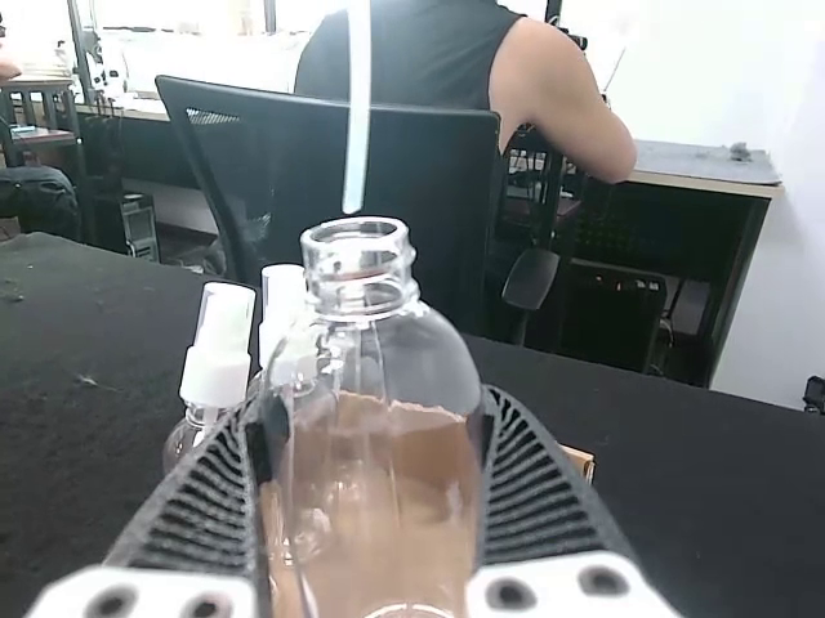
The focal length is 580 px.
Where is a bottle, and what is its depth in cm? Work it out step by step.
Position in the image: (215, 367)
Opposite edges: (183, 374), (245, 389)
Size in pixels = √((245 - 183)² + (389 - 374)²) = 64 px
Actual size ≈ 2.2 cm
Depth = focal length · actual size / size in pixels = 580 · 2.2 / 64 = 19.9 cm
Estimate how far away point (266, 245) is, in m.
0.846
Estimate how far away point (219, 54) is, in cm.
245.8
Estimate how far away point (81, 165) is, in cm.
206.4
